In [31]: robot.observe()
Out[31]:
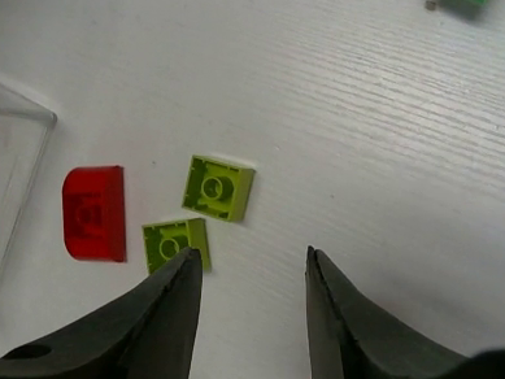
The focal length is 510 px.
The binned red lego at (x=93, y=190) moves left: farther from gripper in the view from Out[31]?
yes
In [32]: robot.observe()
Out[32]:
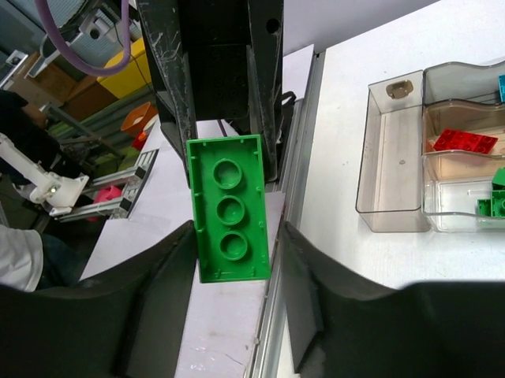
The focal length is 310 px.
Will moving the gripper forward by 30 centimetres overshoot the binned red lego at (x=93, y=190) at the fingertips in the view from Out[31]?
yes
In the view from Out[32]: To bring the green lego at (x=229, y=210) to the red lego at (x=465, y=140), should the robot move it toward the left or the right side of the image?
right
